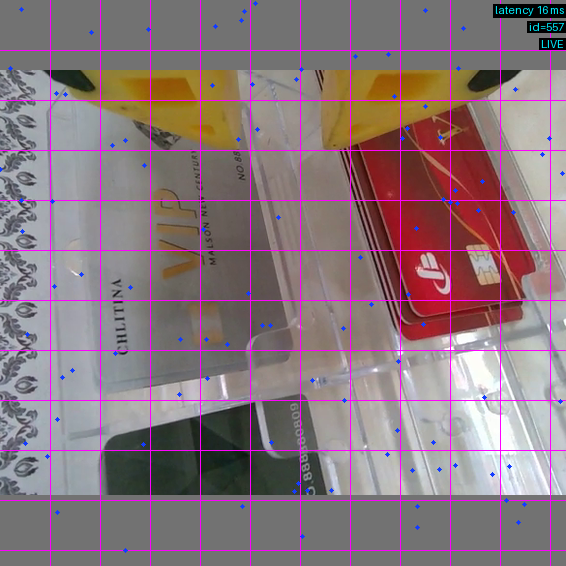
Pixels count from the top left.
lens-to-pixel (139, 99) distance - 7 cm
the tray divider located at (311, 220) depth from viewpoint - 17 cm
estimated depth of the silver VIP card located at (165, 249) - 10 cm
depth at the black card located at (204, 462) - 9 cm
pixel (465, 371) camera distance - 12 cm
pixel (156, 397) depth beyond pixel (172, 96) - 18 cm
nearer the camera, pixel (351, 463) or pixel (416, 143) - pixel (416, 143)
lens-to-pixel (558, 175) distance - 11 cm
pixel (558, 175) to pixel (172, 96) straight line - 11 cm
